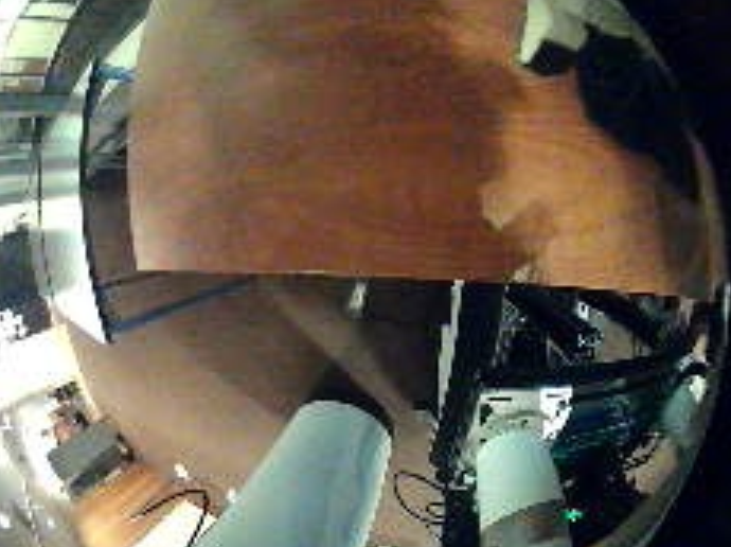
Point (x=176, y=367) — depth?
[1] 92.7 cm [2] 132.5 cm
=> 2
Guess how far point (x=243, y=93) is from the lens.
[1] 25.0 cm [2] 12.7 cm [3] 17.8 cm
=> 3
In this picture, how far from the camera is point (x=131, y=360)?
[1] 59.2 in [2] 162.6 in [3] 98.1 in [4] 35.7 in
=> 1
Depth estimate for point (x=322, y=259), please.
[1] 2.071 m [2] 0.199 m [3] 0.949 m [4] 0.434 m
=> 2
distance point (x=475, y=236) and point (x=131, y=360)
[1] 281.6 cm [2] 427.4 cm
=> 1
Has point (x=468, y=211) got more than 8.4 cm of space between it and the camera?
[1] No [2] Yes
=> 2
